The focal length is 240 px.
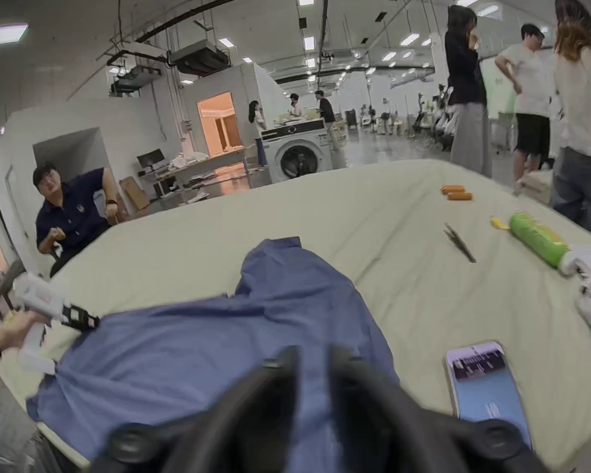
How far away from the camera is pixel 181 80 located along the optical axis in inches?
224.43

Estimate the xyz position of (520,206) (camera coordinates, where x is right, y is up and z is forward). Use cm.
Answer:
(60.9, 9.1, 44.0)

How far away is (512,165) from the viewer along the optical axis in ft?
8.461

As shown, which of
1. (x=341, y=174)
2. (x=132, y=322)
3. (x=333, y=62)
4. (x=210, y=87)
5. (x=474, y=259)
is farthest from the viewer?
(x=333, y=62)

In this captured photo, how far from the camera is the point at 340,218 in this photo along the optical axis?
59.2cm

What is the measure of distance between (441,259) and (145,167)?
673.4 centimetres

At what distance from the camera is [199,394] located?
0.782 feet

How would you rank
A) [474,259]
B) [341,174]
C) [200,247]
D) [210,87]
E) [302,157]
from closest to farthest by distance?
1. [474,259]
2. [200,247]
3. [341,174]
4. [302,157]
5. [210,87]

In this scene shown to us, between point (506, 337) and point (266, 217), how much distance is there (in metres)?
0.656

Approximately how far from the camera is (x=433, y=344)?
22.4 cm

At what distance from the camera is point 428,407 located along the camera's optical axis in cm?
16.4

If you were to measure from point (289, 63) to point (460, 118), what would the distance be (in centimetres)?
779.3

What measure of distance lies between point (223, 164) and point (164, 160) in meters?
4.880

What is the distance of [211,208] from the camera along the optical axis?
0.985 meters

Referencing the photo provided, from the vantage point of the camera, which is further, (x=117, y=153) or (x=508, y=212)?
(x=117, y=153)

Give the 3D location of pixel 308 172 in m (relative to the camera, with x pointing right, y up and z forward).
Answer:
(0.122, 0.627, 2.251)

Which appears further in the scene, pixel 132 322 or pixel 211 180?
pixel 211 180

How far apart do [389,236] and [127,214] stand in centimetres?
614.2

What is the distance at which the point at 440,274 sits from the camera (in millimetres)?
321

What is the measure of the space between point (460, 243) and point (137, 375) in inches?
23.56

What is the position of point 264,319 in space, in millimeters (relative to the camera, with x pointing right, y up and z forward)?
(-47, -122, 333)

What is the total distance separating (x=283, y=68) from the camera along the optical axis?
697.4 cm

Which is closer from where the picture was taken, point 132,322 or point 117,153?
point 132,322
